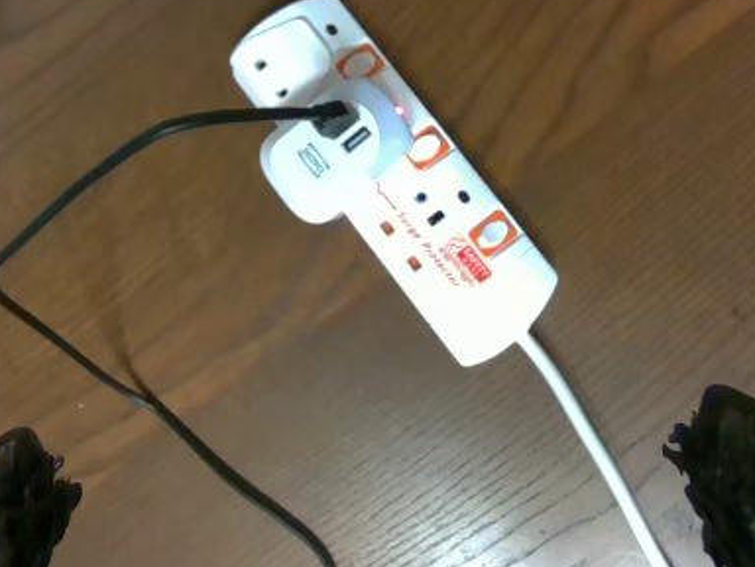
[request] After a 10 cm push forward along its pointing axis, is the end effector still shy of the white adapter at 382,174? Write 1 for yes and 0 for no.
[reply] 1
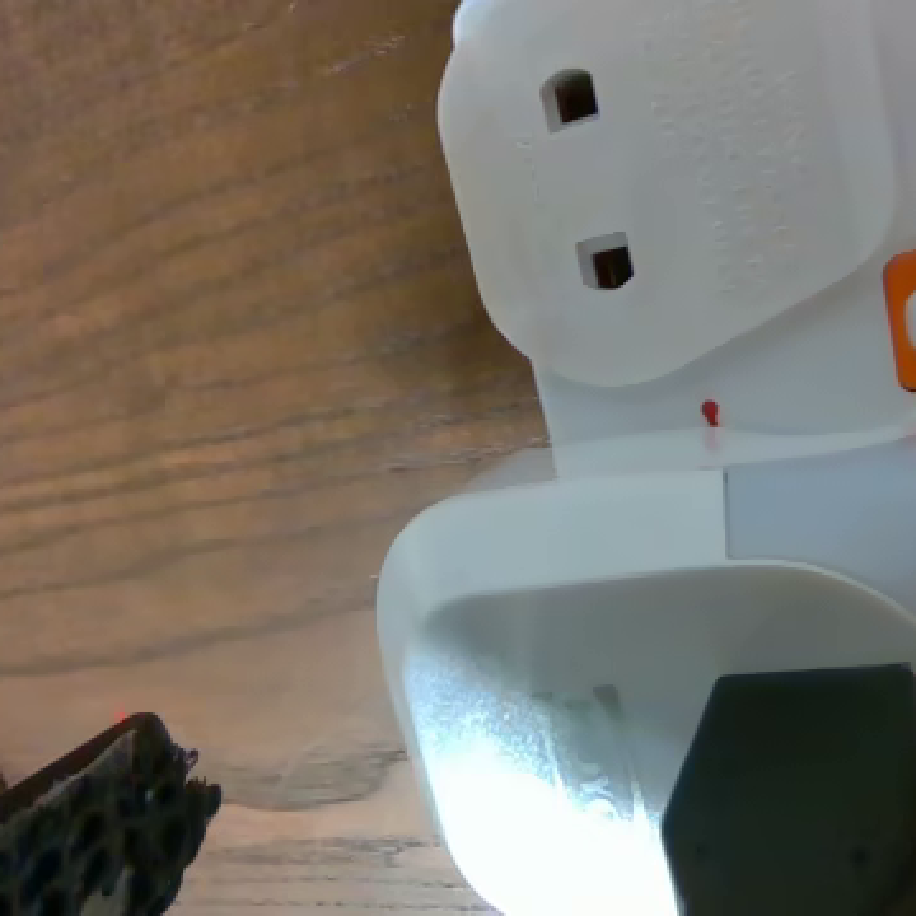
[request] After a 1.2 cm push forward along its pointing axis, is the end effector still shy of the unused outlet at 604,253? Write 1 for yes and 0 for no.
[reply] 1
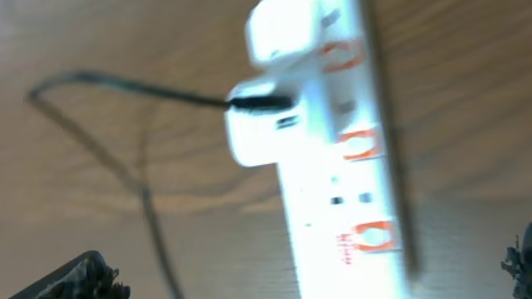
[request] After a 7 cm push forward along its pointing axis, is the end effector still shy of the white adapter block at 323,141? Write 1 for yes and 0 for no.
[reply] 1
